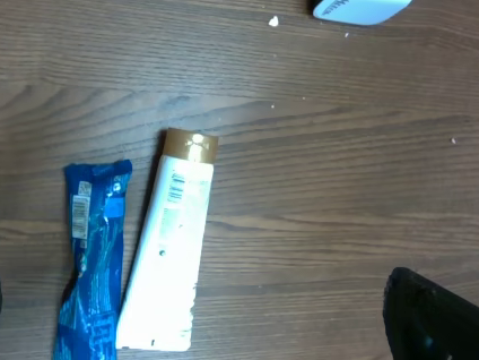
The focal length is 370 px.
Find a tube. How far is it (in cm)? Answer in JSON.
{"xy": [155, 320], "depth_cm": 34.3}
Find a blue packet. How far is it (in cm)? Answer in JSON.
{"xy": [97, 182], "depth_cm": 31.9}
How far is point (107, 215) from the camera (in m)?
0.316
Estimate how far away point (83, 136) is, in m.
0.343
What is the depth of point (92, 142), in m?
0.345
